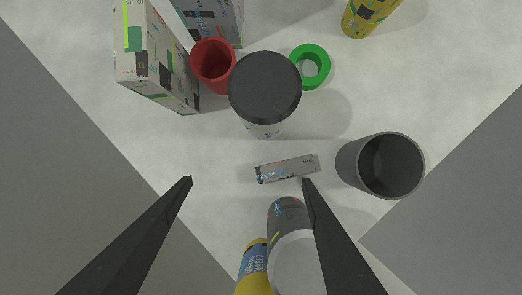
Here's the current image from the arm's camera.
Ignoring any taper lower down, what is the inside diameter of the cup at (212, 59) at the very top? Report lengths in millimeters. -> 42 millimetres
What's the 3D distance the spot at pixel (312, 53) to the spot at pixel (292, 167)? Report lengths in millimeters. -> 143 millimetres
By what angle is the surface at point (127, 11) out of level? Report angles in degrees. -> 0 degrees
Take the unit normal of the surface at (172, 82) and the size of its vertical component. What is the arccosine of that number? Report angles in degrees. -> 90 degrees
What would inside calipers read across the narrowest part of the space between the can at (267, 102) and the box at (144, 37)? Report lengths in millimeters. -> 59 millimetres
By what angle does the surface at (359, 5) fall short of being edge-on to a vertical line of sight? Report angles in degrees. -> 4 degrees
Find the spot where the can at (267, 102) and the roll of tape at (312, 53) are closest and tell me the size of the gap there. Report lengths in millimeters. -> 31 millimetres
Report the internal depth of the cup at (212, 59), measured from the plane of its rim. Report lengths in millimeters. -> 55 millimetres
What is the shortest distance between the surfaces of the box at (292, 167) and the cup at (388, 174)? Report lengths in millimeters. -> 28 millimetres
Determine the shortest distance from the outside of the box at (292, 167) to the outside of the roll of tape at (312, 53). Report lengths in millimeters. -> 83 millimetres
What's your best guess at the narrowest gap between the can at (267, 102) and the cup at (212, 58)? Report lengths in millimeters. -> 27 millimetres
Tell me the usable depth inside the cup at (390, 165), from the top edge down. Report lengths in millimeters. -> 68 millimetres
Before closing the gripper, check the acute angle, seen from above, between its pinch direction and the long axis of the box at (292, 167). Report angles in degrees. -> 14 degrees
